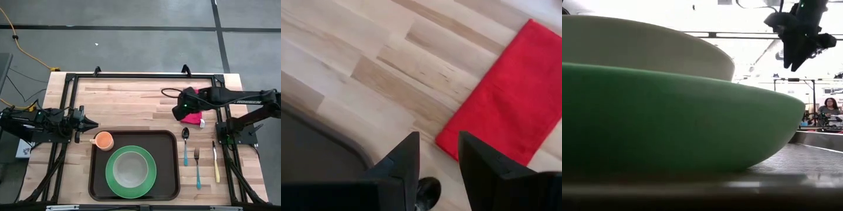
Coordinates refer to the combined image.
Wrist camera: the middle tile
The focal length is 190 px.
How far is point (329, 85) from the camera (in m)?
0.291
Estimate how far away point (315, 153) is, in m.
0.285
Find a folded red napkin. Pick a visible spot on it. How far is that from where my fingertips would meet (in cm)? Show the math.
Where the fingertips would meet: pixel (437, 137), depth ≈ 10.9 cm
Folded red napkin: pixel (521, 93), depth ≈ 25.9 cm
Forward = object depth − fingertip depth = 25.9 − 10.9 = 15.0 cm
Right of the fingertips ≈ 13.0 cm
Down from the fingertips ≈ -3.5 cm
Distance = √(forward² + right² + down²) = √(15.0² + 13.0² + (-3.5)²) = 20.2 cm
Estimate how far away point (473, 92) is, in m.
0.271
